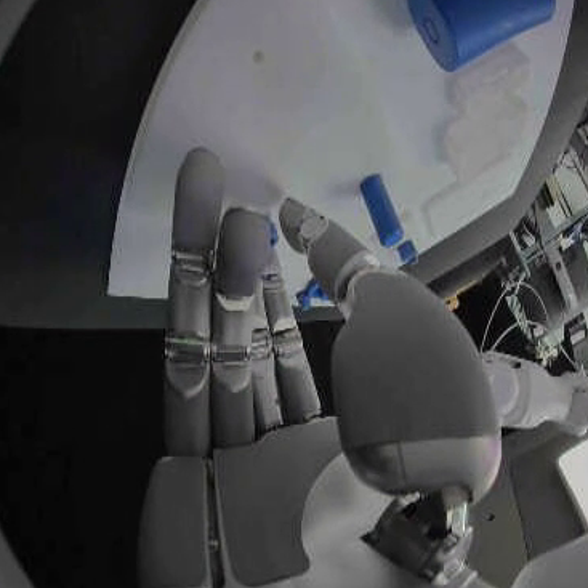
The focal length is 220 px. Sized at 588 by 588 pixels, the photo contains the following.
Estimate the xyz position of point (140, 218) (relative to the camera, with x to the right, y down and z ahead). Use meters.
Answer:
(-0.093, -0.035, 0.110)

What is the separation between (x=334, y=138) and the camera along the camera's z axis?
0.363 feet

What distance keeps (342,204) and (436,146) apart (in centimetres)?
8.5

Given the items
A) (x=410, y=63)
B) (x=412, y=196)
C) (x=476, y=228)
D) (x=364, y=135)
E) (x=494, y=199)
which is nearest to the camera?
(x=410, y=63)

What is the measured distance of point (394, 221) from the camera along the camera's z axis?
0.383 feet

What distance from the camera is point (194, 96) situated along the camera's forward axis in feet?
0.233

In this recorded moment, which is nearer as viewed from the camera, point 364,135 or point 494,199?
point 364,135

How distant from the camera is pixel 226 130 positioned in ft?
0.297

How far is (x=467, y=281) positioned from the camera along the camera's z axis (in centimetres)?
118.7

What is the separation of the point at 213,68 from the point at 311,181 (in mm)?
85

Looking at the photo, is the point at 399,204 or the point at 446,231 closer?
the point at 399,204

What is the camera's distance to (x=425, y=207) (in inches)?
7.81

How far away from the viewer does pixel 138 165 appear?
0.272ft

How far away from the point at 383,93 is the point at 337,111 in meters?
0.027

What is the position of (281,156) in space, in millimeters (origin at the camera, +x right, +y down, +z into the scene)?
(-8, -62, 113)

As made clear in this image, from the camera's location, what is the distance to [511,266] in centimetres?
94.5

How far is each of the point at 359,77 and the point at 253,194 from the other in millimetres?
82

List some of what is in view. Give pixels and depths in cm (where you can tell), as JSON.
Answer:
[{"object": "peg", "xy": [378, 207], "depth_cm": 12.2}, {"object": "cylinder", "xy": [481, 0]}]
